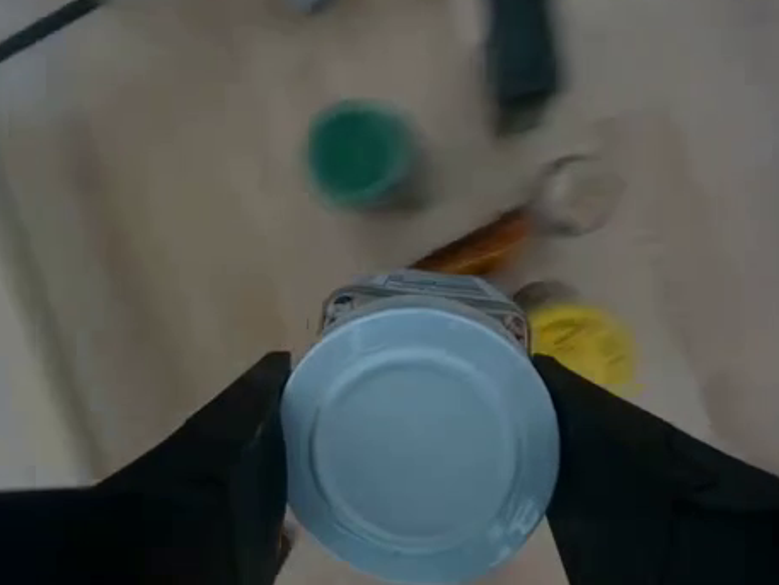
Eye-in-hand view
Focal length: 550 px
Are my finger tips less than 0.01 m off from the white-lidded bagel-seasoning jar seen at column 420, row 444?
No
